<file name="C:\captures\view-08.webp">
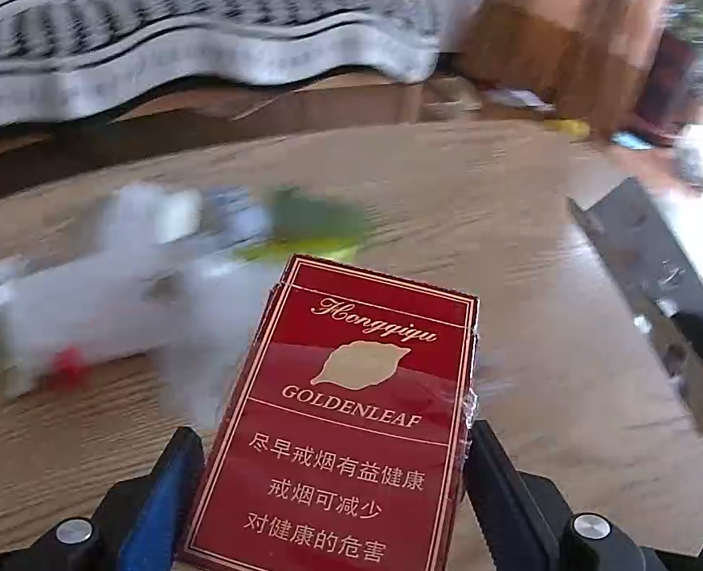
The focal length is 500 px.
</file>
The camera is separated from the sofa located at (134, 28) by 76.9 centimeters.
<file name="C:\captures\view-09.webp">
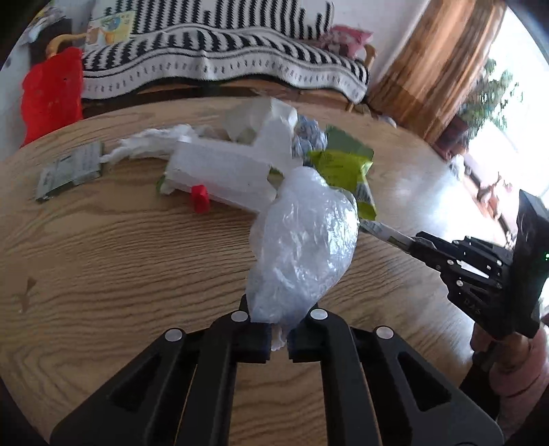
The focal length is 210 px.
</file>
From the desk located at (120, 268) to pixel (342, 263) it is 16.0 centimeters.
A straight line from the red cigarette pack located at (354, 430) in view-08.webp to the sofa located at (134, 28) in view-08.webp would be 93.2 centimeters long.
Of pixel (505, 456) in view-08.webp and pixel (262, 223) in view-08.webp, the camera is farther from pixel (262, 223) in view-08.webp.
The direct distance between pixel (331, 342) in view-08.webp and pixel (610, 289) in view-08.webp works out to 32.6 centimeters.
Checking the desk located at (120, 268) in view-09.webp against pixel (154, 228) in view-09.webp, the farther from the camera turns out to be pixel (154, 228) in view-09.webp.
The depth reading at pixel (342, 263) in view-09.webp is 9.1 centimeters.
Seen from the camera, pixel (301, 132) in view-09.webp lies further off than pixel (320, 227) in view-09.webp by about 15.7 centimeters.
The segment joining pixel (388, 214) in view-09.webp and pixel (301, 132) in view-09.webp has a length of 15.5 centimeters.
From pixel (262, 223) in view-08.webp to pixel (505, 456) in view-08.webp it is 24.6 centimeters.
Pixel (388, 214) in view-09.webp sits 24.5 centimeters from the camera.
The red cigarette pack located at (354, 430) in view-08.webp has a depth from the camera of 10.7 centimeters.
